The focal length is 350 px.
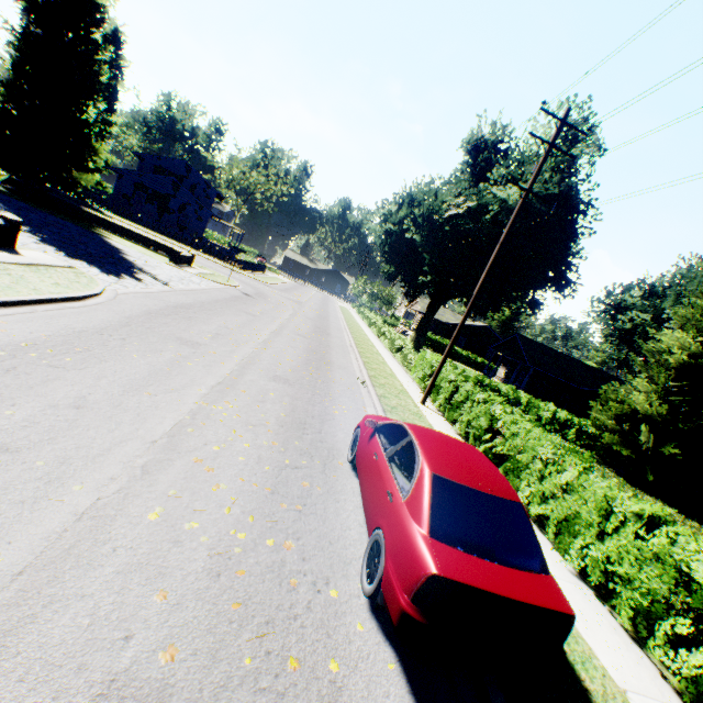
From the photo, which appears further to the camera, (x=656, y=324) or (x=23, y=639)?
(x=656, y=324)

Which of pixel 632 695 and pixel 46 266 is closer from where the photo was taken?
pixel 632 695

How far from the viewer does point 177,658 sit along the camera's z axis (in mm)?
2721

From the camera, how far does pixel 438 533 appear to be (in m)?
3.65

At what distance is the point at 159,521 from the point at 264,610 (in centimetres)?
147

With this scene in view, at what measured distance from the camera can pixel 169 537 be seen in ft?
12.1

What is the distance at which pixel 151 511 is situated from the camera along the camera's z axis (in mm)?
3902

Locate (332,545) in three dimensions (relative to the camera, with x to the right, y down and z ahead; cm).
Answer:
(-25, 255, 462)

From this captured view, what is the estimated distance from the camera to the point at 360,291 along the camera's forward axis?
72.1 meters

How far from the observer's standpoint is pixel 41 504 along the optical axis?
3.43 metres

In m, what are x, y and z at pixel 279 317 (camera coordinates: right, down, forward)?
(-4.14, -1.93, 20.22)

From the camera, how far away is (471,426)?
12.6 meters

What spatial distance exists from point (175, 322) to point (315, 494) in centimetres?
791

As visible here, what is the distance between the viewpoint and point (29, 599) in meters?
2.68

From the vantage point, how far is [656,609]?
515cm

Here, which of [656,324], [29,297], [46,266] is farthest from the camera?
[656,324]

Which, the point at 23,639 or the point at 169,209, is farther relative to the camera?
the point at 169,209

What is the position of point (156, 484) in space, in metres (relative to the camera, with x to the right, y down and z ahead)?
(-2.39, 1.63, 4.30)

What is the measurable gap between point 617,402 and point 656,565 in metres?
16.7

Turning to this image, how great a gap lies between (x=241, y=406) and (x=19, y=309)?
5.00 m

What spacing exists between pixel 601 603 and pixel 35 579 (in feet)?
25.4

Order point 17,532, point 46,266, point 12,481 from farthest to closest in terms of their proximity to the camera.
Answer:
point 46,266 > point 12,481 > point 17,532

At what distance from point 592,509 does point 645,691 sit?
2733mm
